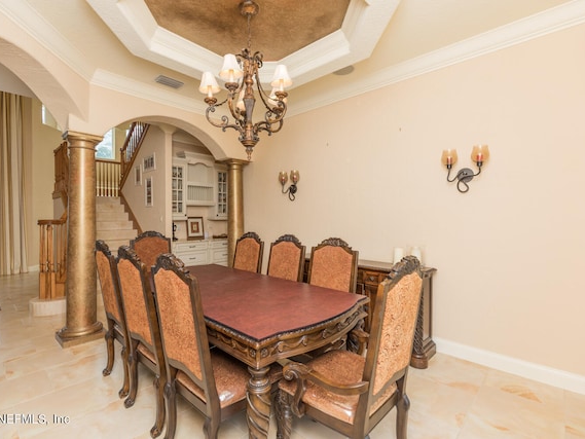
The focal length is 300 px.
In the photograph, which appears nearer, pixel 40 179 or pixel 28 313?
pixel 28 313

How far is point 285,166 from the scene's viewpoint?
4.29m

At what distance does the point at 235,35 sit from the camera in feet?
8.49

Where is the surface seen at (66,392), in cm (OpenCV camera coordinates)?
(-165, 126, 212)

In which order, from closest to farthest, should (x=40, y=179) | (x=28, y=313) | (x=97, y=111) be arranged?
(x=97, y=111) → (x=28, y=313) → (x=40, y=179)

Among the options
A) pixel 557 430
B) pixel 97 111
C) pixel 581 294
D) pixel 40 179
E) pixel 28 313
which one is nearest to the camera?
pixel 557 430

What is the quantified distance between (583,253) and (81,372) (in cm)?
399

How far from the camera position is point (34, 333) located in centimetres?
315

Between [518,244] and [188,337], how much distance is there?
8.51ft

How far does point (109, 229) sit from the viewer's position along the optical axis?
5434mm

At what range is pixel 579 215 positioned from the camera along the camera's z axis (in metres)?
2.26

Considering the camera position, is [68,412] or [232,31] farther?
[232,31]

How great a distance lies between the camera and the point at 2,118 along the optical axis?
635 centimetres

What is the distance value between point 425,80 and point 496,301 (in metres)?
2.14

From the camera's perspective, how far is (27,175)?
678cm

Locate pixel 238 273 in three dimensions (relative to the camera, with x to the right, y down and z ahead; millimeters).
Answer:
(-521, 518, 2818)

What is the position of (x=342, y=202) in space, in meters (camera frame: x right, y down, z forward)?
(0.60, -0.21, 3.61)

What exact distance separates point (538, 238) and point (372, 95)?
6.80ft

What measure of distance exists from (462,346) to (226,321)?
2304mm

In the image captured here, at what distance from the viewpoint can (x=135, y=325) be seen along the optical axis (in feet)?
5.96

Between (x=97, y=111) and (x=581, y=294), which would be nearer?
(x=581, y=294)

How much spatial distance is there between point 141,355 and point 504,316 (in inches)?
112

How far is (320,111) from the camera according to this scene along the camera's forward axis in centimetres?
385
